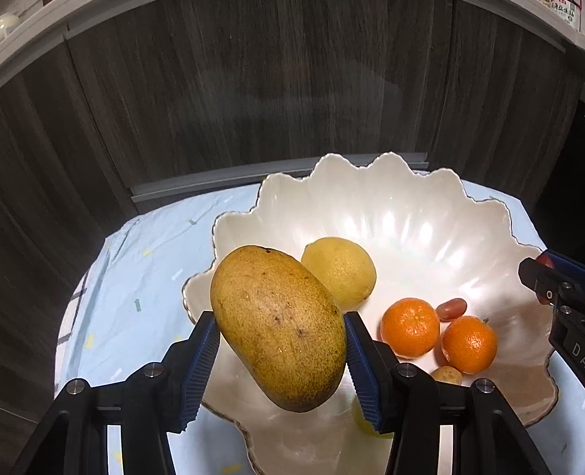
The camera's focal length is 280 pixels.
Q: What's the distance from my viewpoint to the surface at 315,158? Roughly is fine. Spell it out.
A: forty-six centimetres
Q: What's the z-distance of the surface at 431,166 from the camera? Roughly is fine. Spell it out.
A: forty-nine centimetres
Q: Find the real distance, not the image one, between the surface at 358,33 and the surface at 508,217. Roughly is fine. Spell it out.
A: thirty-one centimetres
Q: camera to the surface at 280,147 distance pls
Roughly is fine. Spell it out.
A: forty-four centimetres
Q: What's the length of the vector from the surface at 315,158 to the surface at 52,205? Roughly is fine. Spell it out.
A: fifty-six centimetres
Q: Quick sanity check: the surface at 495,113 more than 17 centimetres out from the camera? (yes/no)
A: yes
